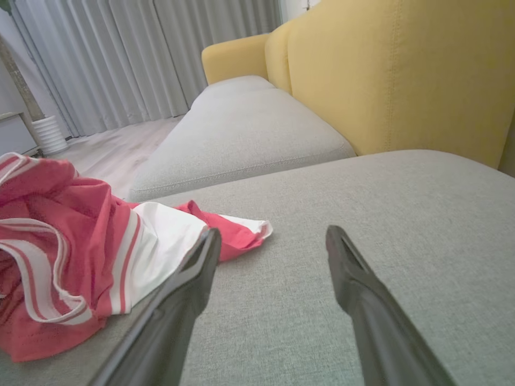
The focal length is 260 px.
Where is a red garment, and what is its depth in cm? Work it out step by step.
Pixel: (39, 236)
Edges: (3, 349), (69, 163)
Size in pixels = √((69 − 3)² + (349 − 163)²) = 197 px
Physical size ≈ 15.5 cm
Depth = focal length × physical size ÷ size in pixels = 260 × 15.5 ÷ 197 = 20.5 cm
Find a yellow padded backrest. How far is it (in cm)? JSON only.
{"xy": [406, 66], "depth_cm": 47.4}
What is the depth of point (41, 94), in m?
2.933
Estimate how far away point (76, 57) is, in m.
3.022
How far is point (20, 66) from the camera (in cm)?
272.7
